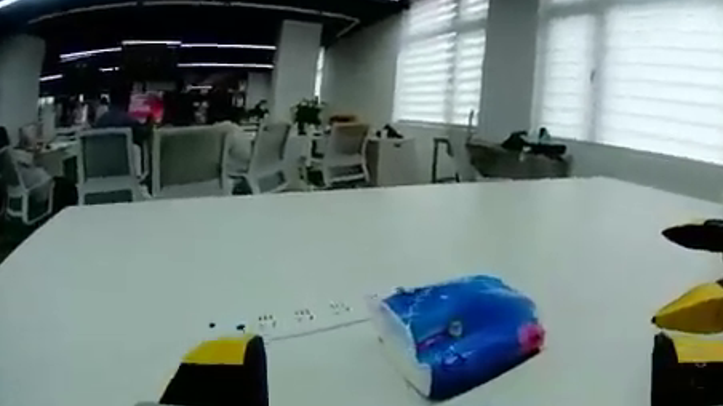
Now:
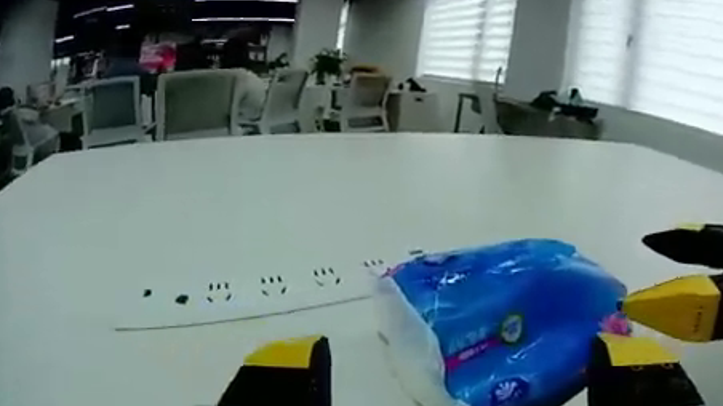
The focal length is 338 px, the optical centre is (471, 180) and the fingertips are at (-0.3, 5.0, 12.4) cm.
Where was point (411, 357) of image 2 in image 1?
[398, 347]
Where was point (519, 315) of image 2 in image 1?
[459, 321]
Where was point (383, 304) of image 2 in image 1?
[379, 319]
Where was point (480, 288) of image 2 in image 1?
[434, 305]
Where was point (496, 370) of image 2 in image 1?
[446, 350]
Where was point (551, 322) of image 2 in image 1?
[480, 324]
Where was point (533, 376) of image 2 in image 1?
[468, 354]
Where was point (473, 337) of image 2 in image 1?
[432, 332]
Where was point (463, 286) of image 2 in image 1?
[424, 304]
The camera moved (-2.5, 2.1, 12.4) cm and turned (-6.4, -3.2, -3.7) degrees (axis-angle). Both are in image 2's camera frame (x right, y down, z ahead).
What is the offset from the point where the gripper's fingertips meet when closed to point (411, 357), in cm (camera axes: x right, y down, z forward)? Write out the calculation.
In image 1: (398, 347)
Lens distortion: too large to triangulate
Depth ≈ 14.3 cm
Right of the camera ≈ -2.8 cm
Down from the camera ≈ 8.4 cm
From the fingertips = (right, down, depth) - fingertips = (-2.8, 8.4, 14.3) - (-0.3, 5.0, 12.4) = (-2.5, 3.4, 1.9) cm
Between the fingers? no
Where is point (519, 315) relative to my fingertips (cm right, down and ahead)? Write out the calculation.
In image 1: (459, 321)
Lens distortion: too large to triangulate
Depth ≈ 15.3 cm
Right of the camera ≈ 2.3 cm
Down from the camera ≈ 6.5 cm
From the fingertips = (right, down, depth) - fingertips = (2.3, 6.5, 15.3) - (-0.3, 5.0, 12.4) = (2.6, 1.5, 2.9) cm
Between the fingers? no
